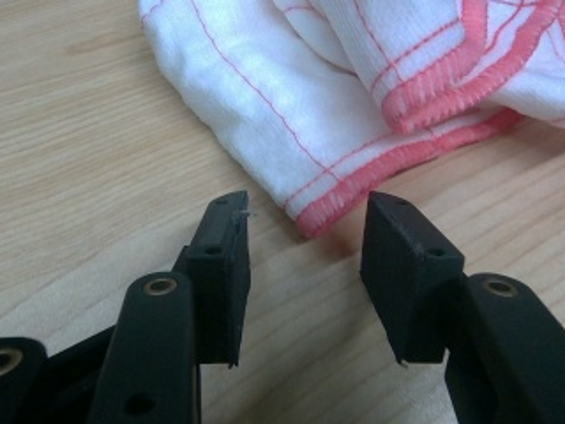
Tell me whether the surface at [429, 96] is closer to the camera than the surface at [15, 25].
Yes.

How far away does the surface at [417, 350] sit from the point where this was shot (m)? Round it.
Approximately 0.08 m.

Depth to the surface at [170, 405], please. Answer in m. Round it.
Approximately 0.05 m.

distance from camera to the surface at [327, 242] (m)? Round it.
Approximately 0.11 m.

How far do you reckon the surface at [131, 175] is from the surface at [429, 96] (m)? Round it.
Approximately 0.09 m.

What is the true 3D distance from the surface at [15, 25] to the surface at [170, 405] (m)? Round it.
Approximately 0.18 m.

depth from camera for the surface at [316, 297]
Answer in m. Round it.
Approximately 0.11 m.

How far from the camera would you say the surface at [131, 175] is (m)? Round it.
Approximately 0.12 m.

